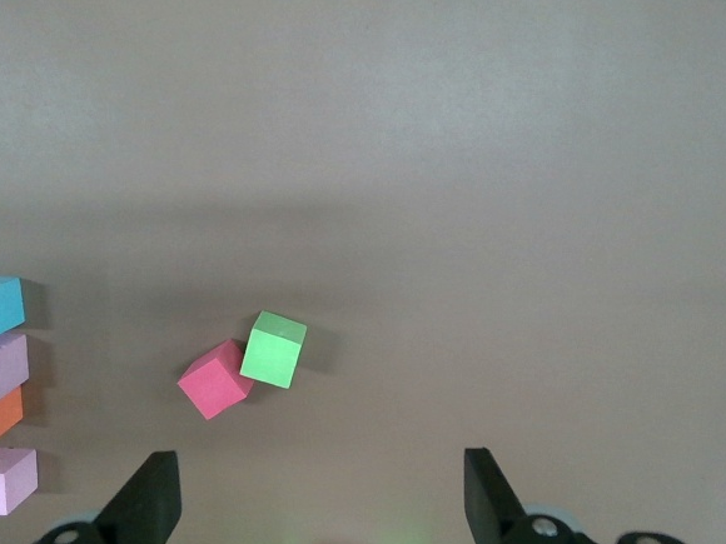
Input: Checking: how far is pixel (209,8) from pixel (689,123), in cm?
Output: 53.5 cm
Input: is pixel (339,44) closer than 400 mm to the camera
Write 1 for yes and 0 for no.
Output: 0
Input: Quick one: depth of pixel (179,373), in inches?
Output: 24.3 in
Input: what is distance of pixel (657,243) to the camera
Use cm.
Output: 56.9 cm
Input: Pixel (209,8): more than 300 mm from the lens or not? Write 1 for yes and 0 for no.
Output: 1
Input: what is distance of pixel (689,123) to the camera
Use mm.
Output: 536 mm
